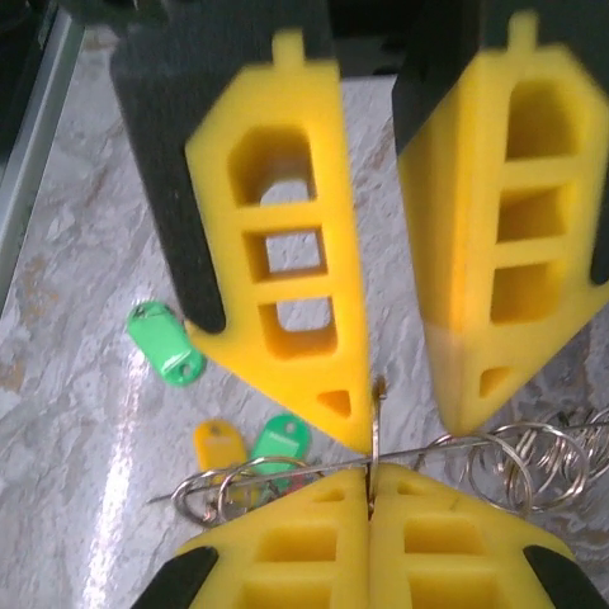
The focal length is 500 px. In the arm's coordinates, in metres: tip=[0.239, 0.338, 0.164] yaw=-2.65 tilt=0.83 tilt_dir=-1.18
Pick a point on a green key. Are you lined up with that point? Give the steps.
Green key: at (155, 330)
Where the gripper would land if it went straight down: (338, 501)
Error right in the picture ≈ -0.090 m
Error up in the picture ≈ 0.081 m
Picture right, in the arm's axes = (cos(yaw), sin(yaw)) = (cos(-2.65), sin(-2.65)) = (-0.882, -0.472)
Picture up, in the arm's axes = (-sin(yaw), cos(yaw)) = (0.472, -0.882)
Move = error right * picture right + error up * picture up = -0.090 * (-0.882, -0.472) + 0.081 * (0.472, -0.882) = (0.118, -0.029) m
Target = tip + move = (0.239, 0.338) + (0.118, -0.029) = (0.357, 0.309) m
Length of the move = sqrt(0.118^2 + (-0.029)^2) = 0.122 m
Lined up (within 0.02 m)? 0.122 >= 0.02, so no
